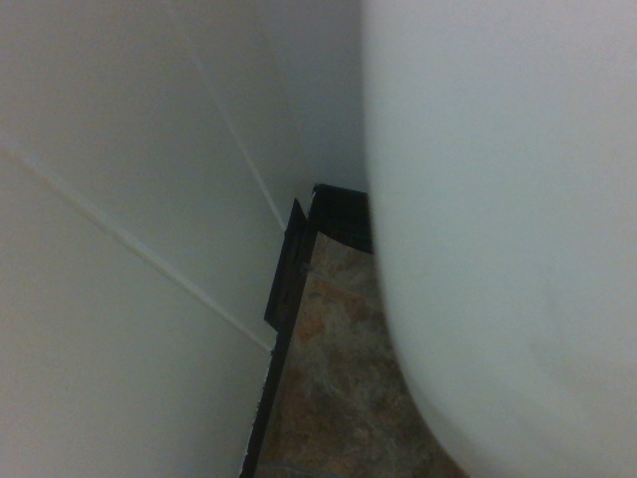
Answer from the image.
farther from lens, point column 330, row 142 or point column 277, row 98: Point column 330, row 142
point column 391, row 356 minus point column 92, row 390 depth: 43.4 cm
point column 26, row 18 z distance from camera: 24.6 cm
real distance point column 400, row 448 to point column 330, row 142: 33.0 cm
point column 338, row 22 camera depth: 47.4 cm
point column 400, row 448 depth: 75.1 cm
